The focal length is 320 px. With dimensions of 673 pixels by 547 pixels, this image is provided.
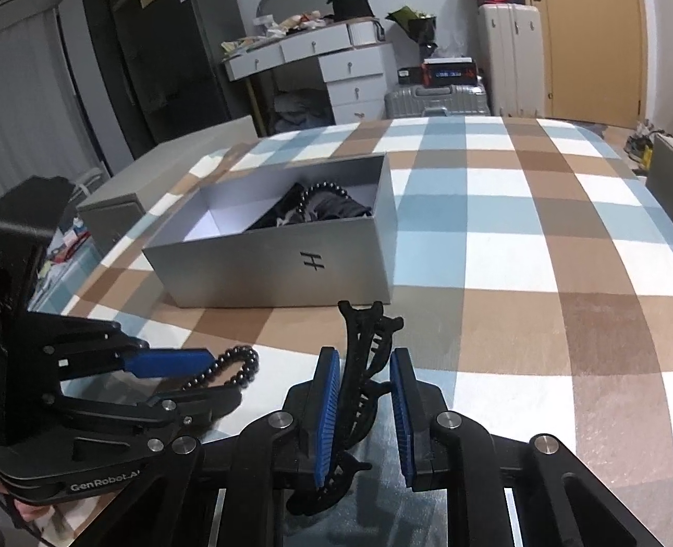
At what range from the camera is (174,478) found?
55mm

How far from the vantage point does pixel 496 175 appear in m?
0.30

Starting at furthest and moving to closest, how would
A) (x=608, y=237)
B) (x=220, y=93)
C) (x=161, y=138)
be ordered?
(x=161, y=138), (x=220, y=93), (x=608, y=237)

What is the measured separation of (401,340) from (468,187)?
18.9 centimetres

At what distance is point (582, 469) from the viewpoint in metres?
0.05

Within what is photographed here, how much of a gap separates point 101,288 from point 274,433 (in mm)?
383

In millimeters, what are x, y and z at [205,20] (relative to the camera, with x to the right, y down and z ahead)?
(-865, -1562, 1412)

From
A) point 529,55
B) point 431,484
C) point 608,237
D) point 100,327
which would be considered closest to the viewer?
point 431,484

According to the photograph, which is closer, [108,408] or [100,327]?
[108,408]

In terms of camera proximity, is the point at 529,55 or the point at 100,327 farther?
the point at 529,55

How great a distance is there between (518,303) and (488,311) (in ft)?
0.07

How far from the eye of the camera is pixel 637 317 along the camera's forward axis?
0.13m

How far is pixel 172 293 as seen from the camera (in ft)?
0.79

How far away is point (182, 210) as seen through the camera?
0.26m

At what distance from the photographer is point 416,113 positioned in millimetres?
1289

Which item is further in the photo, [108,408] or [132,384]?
[132,384]

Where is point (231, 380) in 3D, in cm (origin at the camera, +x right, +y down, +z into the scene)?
(-6.3, 6.3, 17.7)

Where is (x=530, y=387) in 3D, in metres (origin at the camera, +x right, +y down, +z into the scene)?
(0.096, 0.058, 0.132)

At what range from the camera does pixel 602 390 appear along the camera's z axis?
4.47 inches

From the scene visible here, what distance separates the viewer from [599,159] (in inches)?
11.13

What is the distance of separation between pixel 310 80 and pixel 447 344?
2.22 meters

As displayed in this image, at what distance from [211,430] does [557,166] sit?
1.329 ft

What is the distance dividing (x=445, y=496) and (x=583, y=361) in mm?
102
